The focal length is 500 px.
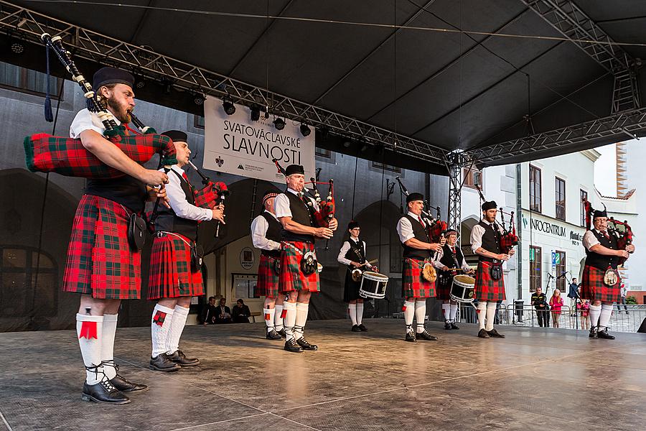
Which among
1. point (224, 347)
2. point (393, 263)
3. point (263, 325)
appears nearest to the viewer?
point (224, 347)

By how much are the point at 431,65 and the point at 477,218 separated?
280 inches

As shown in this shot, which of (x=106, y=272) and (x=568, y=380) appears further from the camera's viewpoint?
(x=568, y=380)

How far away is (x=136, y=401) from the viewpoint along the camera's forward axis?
2.14 m

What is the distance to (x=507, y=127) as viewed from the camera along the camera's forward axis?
8984 mm

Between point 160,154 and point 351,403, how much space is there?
1.39m

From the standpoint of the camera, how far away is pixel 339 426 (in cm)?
181

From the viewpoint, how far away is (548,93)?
824 cm

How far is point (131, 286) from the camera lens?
2.27 m

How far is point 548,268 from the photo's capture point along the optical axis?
53.9 feet

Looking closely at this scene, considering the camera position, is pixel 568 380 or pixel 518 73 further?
pixel 518 73

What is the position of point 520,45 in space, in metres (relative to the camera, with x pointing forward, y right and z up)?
(7.11, 2.79, 2.40)

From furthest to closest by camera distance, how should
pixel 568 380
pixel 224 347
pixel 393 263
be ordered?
pixel 393 263, pixel 224 347, pixel 568 380

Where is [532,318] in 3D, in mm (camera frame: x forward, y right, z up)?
(8203, 3408, -1678)

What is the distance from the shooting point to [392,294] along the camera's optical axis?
10.3 meters

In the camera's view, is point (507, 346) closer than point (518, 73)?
Yes

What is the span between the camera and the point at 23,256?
230 inches

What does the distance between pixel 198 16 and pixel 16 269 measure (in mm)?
3518

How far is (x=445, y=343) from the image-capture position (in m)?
4.73

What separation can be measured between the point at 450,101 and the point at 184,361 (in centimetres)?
642

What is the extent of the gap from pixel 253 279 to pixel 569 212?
1270 cm

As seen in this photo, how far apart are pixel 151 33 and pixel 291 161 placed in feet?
8.78

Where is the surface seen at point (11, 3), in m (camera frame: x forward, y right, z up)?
(4.89, -3.02, 2.06)
